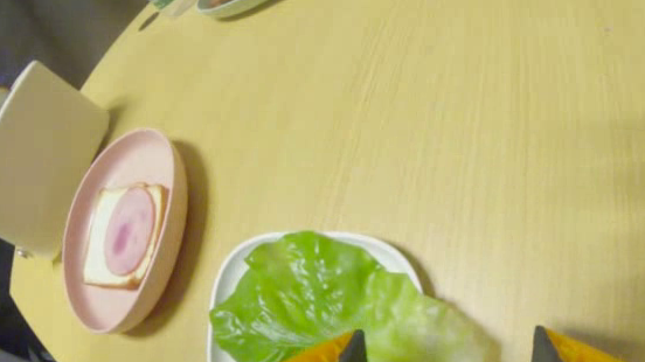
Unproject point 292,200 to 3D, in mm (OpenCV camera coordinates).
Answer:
(-20, 14, 256)

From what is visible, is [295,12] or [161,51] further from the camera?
[161,51]

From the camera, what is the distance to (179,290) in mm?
278

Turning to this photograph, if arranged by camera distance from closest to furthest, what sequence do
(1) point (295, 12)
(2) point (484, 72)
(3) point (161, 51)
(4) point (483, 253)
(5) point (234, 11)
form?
(4) point (483, 253) < (2) point (484, 72) < (1) point (295, 12) < (5) point (234, 11) < (3) point (161, 51)

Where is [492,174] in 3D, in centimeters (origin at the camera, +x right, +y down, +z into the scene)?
(9.2, -0.4, 19.4)

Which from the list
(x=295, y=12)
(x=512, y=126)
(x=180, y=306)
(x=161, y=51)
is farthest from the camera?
(x=161, y=51)

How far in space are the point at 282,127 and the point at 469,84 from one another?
0.14 metres

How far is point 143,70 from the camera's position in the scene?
20.87 inches

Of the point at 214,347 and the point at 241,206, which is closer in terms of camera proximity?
the point at 214,347

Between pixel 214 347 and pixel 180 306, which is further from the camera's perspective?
pixel 180 306

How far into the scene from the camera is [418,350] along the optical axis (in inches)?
6.22

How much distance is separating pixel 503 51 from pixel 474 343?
0.22 m

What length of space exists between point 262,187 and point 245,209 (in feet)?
0.07

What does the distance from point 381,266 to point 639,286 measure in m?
0.13

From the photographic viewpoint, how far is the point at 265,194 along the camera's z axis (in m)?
0.27

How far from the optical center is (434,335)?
158mm

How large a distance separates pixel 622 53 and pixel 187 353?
15.63 inches

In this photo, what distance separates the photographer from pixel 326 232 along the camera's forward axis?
0.22 m

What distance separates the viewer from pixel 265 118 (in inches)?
12.31

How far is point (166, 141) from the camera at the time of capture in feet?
1.05

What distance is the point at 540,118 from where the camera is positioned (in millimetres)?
195

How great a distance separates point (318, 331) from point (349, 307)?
0.02 m

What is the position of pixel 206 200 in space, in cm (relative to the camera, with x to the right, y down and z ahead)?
(-9.6, 1.7, 30.4)
